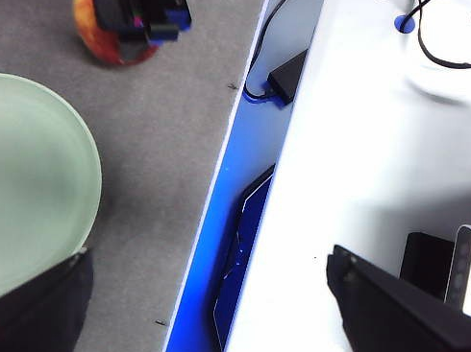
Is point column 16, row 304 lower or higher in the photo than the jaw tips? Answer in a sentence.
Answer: In the photo, point column 16, row 304 appears lower than the jaw tips.
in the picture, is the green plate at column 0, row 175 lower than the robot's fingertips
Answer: No.
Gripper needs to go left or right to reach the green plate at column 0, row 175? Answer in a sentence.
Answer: With respect to the fingers, the green plate at column 0, row 175 is located on the left.
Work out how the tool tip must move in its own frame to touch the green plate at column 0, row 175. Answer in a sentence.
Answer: In the gripper's frame, the offset from the fingertips to the green plate at column 0, row 175 is 18.3 cm to the left, 6.3 cm down and 24.0 cm forward.
